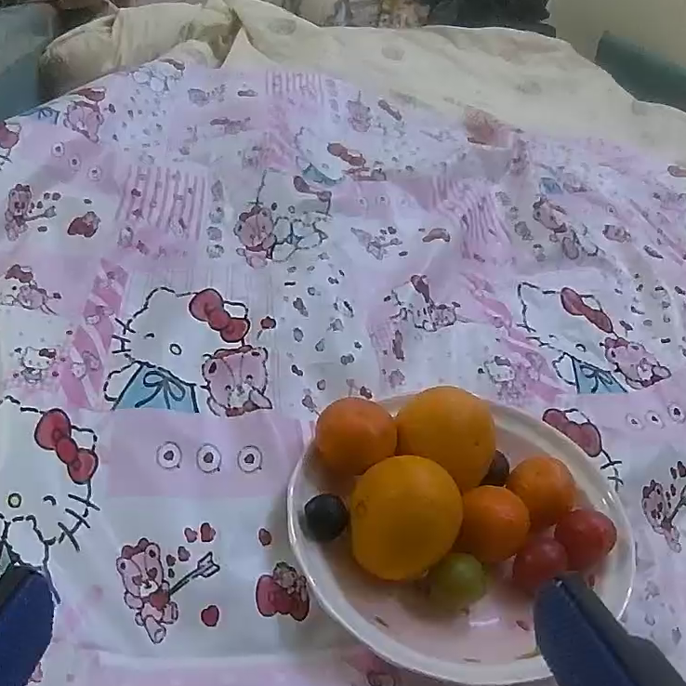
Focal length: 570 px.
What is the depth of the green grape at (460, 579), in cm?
28.0
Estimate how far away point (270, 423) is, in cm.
34.3
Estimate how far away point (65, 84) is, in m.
0.690
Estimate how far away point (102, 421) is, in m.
0.323
